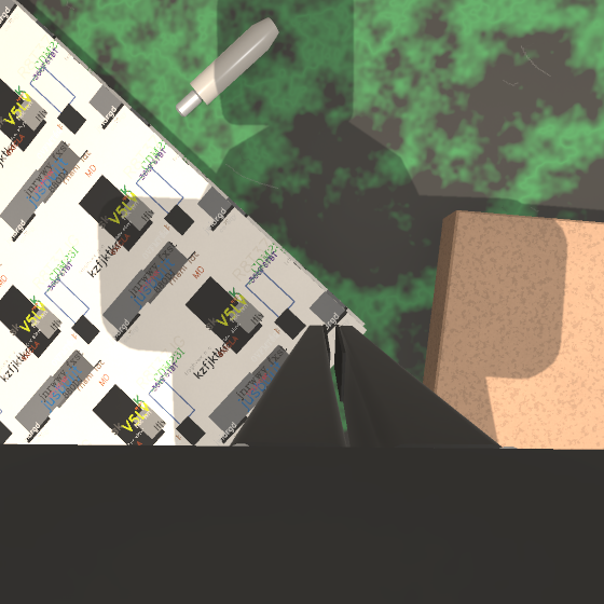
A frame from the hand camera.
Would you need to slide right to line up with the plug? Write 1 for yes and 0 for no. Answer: 0
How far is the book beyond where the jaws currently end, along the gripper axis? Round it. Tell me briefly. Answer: The book is 4 cm ahead.
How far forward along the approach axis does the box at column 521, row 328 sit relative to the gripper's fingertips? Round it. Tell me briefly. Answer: 2 cm in the pointing direction.
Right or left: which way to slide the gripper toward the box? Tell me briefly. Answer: Confirmed: right.
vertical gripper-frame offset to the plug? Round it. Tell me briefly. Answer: It's 9 cm up.
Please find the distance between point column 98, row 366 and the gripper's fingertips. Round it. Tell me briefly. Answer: Around 10 cm to point column 98, row 366.
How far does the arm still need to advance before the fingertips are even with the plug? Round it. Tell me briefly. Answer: The plug is 7 cm ahead.
